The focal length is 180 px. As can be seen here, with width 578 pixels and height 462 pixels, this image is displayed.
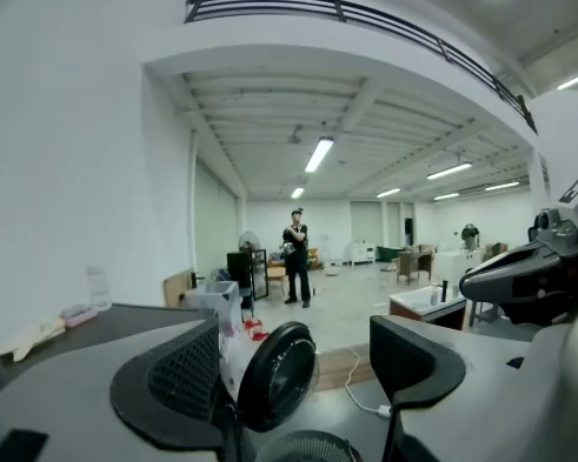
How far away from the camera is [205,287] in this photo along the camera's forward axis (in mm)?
1906

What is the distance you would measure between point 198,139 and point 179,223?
4.316ft

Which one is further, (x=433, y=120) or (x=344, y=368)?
(x=433, y=120)

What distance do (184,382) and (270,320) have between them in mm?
2893

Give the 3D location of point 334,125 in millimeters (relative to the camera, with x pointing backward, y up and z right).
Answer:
(-2363, 1564, 670)

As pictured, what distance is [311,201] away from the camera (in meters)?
5.33

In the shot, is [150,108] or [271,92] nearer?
[150,108]

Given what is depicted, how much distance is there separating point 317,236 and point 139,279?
4.55 meters

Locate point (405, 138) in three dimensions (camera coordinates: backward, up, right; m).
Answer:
(-2.543, 1.609, 1.994)

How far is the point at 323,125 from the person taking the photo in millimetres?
2387

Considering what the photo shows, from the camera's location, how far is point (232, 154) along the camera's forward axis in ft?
10.67

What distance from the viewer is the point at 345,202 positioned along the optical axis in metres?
5.29

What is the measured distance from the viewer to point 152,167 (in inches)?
48.72

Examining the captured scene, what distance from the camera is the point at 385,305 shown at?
9.152 ft

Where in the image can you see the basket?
(263, 455)

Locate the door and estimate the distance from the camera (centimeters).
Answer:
(278, 375), 51.3 centimeters

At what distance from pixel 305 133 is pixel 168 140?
1944 millimetres

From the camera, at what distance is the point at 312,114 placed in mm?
2134

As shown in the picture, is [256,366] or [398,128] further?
[398,128]
